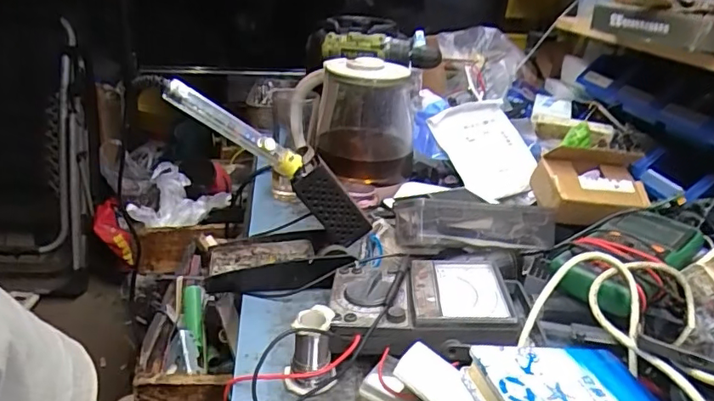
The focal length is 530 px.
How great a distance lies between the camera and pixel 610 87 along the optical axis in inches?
37.19

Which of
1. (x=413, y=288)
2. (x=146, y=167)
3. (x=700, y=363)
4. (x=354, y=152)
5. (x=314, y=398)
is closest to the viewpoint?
(x=700, y=363)

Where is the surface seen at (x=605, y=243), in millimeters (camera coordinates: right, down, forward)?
(267, 46, 570)

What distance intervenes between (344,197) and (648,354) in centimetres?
30.8

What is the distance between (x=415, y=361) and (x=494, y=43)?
1.066 m

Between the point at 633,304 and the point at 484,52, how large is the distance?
94.5 centimetres

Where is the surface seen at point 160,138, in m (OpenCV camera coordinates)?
(-0.717, -0.225, 1.933)

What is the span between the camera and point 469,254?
0.586 m

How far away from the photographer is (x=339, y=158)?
74.1 centimetres

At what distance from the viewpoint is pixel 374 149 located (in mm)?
739

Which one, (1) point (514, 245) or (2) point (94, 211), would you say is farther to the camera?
(2) point (94, 211)

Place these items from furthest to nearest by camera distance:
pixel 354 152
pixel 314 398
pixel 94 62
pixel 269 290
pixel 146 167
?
pixel 146 167
pixel 94 62
pixel 354 152
pixel 269 290
pixel 314 398

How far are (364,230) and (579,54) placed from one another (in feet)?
2.623

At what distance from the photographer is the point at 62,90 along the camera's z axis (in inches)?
60.64

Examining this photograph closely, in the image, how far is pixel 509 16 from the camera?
136.5cm

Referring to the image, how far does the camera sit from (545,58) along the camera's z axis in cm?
122.3

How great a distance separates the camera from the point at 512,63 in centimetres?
110.5

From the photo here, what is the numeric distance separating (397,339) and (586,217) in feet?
1.164

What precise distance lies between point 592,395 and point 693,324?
227 mm

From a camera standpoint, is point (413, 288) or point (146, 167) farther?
point (146, 167)

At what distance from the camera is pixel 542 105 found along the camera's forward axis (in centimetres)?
106.3

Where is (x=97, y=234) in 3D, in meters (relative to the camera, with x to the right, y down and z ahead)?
(-0.900, 0.116, 1.838)

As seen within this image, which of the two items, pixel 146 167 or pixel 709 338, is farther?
pixel 146 167
